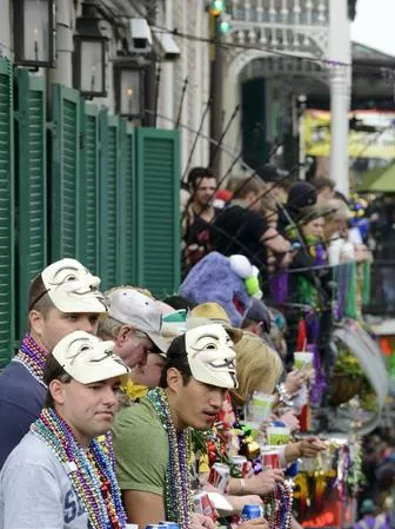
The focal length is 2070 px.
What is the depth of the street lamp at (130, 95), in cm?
1281.2
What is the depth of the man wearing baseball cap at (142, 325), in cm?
692.2
